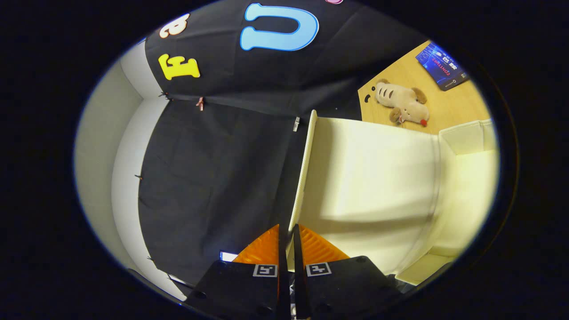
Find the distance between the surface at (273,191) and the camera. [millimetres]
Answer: In this image, the depth of the surface at (273,191) is roughly 858 millimetres.
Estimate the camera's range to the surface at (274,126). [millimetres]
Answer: The estimated depth of the surface at (274,126) from the camera is 921 millimetres.
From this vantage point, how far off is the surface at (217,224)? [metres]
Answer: The surface at (217,224) sits 0.731 metres from the camera.
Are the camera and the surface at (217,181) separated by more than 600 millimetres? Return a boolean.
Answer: True
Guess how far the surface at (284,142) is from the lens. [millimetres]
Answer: The camera is separated from the surface at (284,142) by 922 millimetres.
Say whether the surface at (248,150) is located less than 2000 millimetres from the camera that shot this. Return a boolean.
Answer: True
